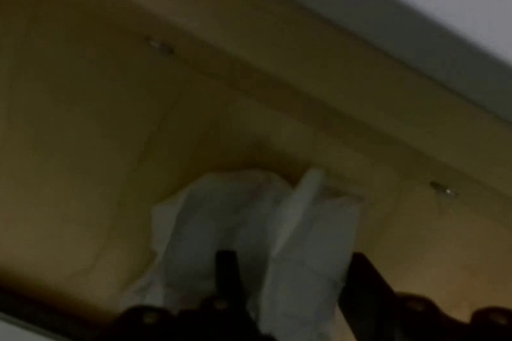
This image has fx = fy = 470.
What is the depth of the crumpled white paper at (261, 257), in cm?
16.4
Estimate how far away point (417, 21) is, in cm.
6.4
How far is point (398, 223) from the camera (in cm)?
18.8
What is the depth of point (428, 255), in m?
0.20
